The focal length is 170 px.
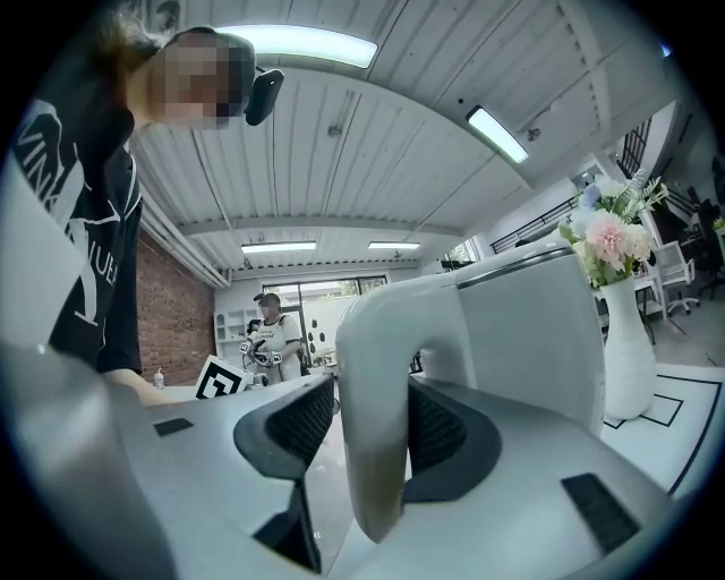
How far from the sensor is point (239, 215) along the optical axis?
2090mm

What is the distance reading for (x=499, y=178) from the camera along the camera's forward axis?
7.075ft

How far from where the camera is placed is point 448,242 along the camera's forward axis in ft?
13.556

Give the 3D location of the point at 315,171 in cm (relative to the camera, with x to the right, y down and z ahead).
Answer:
(-61.1, -144.6, 178.6)

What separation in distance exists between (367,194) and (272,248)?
1705mm

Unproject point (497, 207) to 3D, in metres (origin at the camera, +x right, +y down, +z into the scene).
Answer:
(2.859, -1.791, 2.941)

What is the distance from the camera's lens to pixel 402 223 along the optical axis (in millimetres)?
3208

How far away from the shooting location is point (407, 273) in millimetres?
4927

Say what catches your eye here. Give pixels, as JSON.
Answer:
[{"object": "white vase", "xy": [625, 341]}]

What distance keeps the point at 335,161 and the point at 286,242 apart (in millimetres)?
1436

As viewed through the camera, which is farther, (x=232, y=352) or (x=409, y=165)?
(x=232, y=352)

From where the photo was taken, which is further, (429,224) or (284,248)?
(429,224)

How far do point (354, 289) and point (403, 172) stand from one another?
322.9cm

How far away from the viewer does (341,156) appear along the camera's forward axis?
5.463 ft

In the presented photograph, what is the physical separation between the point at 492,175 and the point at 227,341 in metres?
5.951

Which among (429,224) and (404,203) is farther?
(429,224)

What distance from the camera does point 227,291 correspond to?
342.8 cm

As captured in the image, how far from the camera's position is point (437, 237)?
386.0 centimetres
